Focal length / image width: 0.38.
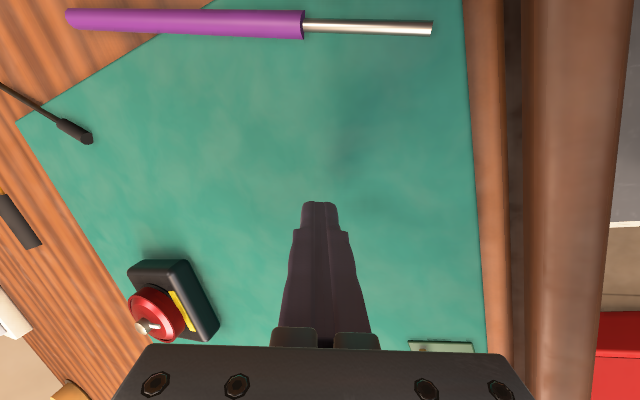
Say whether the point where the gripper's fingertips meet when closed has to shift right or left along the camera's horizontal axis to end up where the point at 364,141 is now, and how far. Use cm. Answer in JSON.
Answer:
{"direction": "right", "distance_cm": 3.1}

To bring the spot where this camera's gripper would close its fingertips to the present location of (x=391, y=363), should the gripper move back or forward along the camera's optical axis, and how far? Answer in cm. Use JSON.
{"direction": "back", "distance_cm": 11.2}

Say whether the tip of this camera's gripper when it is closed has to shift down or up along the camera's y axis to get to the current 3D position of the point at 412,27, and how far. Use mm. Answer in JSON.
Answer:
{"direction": "up", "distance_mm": 102}

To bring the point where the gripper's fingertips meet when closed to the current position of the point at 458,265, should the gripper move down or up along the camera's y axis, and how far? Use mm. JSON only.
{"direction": "down", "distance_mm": 39}

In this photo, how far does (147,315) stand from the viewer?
0.290 m

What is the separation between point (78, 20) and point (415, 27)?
27.1 centimetres

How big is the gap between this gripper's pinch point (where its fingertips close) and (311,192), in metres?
0.044

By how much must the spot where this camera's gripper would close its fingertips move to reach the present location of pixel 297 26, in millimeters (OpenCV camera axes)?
(-13, -114, -11)

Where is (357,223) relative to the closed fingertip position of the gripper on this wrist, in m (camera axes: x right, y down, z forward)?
(0.030, 0.010, 0.037)

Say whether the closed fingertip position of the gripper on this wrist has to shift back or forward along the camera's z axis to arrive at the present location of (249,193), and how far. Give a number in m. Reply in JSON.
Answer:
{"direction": "forward", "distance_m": 0.065}

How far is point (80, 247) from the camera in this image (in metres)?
0.417

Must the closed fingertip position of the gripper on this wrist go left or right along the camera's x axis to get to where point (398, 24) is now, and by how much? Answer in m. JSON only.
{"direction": "right", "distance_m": 0.044}

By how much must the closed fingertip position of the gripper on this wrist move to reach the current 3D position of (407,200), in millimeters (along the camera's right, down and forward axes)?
(62, -8, 14)

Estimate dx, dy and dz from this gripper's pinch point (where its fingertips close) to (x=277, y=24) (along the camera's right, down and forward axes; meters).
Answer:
(-0.026, -0.117, -0.007)

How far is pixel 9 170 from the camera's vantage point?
400mm

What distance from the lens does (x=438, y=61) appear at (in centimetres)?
14.4

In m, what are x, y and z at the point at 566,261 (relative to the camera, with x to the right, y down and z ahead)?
(0.141, 0.035, 0.148)

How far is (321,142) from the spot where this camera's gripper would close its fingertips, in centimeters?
5.4
